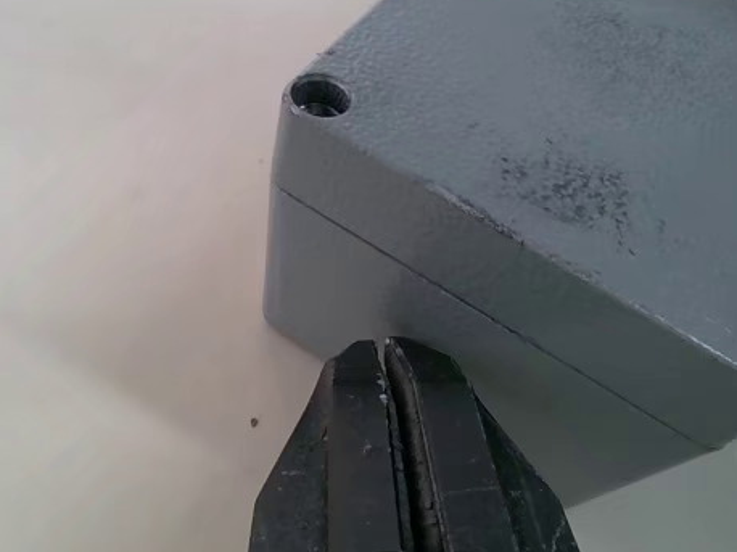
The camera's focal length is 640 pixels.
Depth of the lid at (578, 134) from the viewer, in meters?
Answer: 0.083 m or so.
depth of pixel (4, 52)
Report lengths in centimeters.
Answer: Maybe 14.1 cm.
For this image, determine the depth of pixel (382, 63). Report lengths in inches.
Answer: Around 3.2 in.
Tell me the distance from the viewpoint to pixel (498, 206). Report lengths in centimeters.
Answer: I'd estimate 7.3 cm.
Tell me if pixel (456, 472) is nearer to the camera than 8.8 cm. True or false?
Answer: True.
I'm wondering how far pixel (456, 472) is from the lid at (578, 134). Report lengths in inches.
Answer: Close to 1.8 in.
